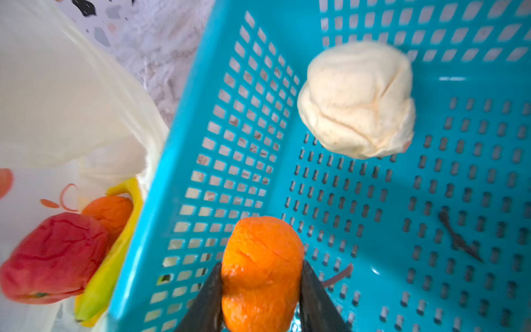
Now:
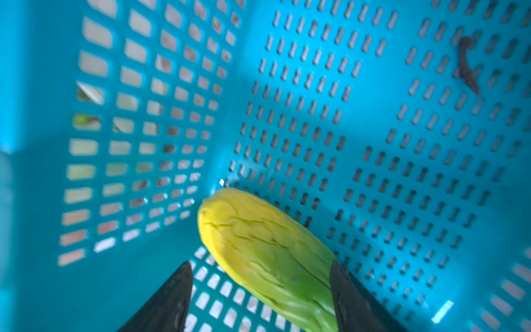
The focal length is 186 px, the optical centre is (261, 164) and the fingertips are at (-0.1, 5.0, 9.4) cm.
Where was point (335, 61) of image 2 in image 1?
[341, 222]
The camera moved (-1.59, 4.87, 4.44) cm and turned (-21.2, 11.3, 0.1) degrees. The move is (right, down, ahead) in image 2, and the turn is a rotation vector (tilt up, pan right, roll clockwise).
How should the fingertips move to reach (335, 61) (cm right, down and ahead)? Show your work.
Same point in image 1: (341, 222)
Lens distortion: small, but non-square pixels can throw off triangulation
Estimated depth: about 12.4 cm
Right of the camera: about 5.0 cm
Down from the camera: about -6.5 cm
Offset = (right, down, depth) - fingertips = (5.0, -6.5, 12.4) - (-0.1, 5.0, 9.4) = (5.1, -11.5, 3.0) cm
Between the fingers? no
